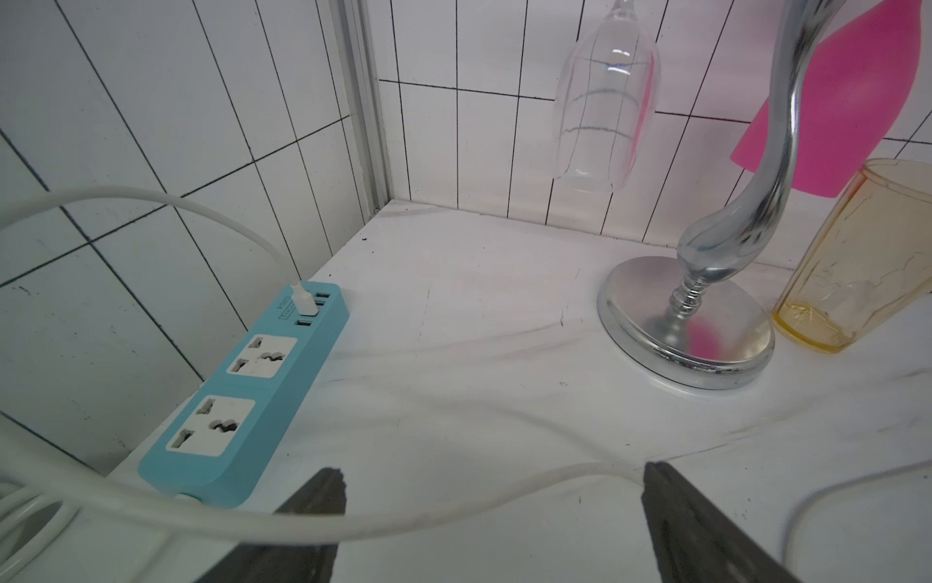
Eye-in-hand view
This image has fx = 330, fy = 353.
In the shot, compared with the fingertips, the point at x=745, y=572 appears lower.
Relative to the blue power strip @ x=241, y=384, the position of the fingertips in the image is lower.
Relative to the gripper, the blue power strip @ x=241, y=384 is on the left.
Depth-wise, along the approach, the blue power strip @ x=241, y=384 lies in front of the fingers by 10.2 cm.
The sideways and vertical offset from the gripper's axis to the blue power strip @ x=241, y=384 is 15.4 cm to the left and 5.9 cm down.
